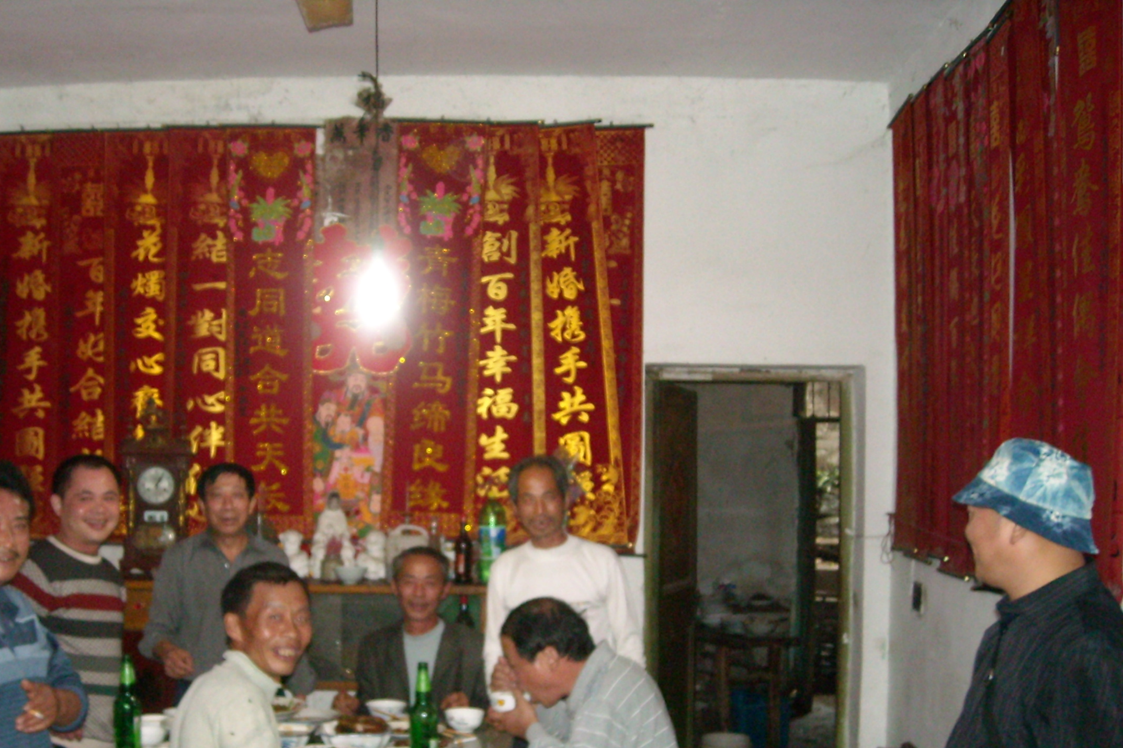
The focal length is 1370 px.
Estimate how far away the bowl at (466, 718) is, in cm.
387.0
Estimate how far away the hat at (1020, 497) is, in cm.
234.0
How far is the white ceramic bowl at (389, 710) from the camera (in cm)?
400.0
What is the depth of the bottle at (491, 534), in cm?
530.0
